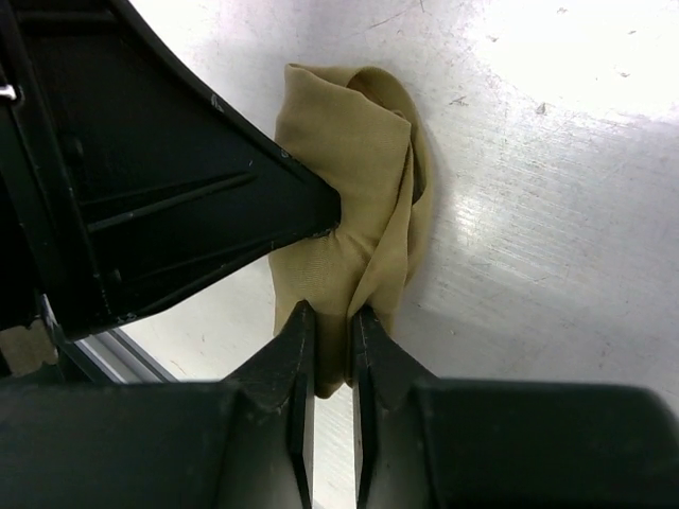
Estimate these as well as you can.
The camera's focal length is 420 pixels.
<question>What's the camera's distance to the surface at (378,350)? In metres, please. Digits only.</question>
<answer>0.098</answer>
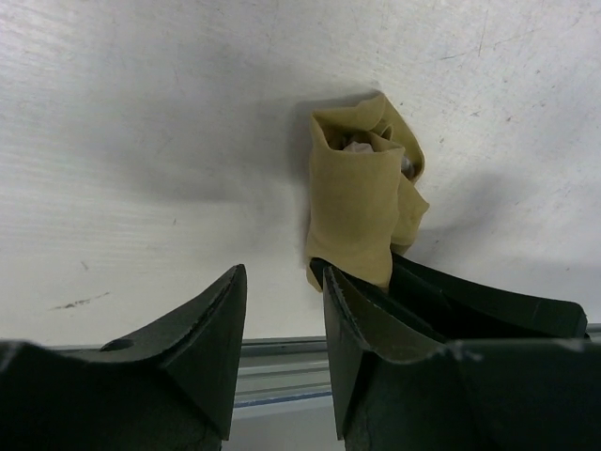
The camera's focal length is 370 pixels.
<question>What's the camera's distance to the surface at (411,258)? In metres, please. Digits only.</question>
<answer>0.257</answer>
